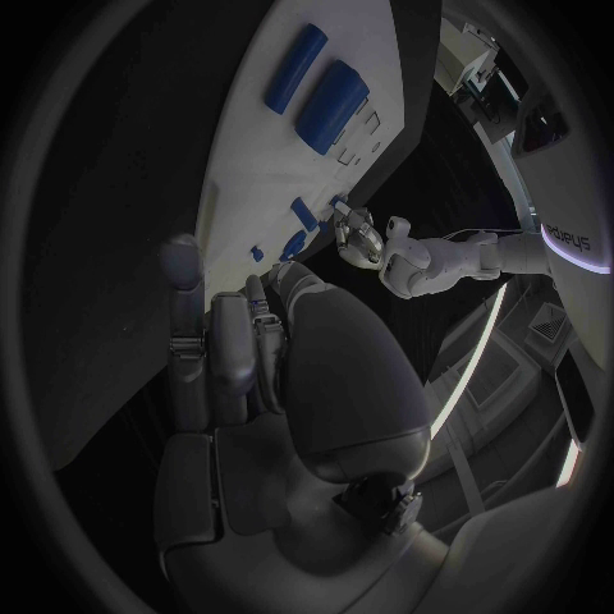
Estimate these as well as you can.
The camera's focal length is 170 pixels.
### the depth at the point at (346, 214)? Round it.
32 cm

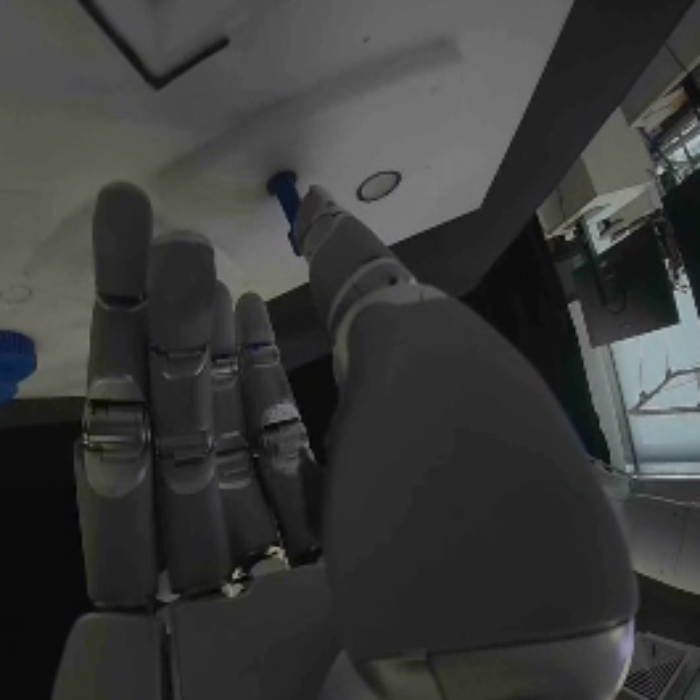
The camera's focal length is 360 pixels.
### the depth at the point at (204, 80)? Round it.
8 cm

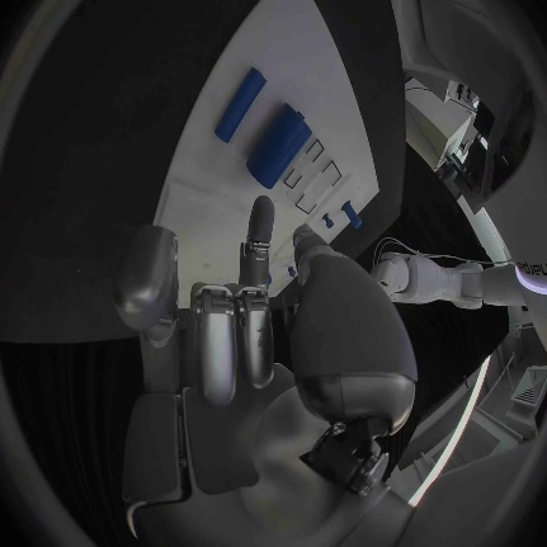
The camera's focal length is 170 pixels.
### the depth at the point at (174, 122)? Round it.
9 cm

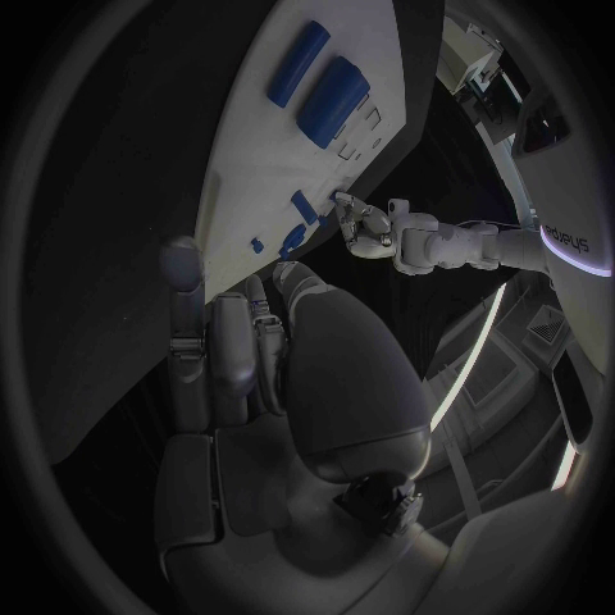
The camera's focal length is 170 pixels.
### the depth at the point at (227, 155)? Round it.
9 cm

